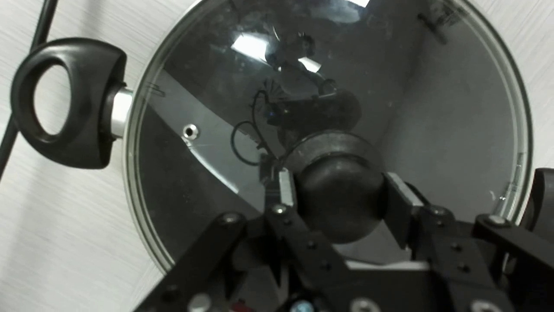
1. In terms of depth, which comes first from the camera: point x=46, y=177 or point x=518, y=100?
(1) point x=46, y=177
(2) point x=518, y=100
2
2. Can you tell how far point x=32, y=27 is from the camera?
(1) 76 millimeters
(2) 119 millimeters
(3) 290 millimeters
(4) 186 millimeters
3
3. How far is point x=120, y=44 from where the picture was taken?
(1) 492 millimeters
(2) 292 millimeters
2
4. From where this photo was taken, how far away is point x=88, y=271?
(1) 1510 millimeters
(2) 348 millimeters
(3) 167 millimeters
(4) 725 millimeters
2
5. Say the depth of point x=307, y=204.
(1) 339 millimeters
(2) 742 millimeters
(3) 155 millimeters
3
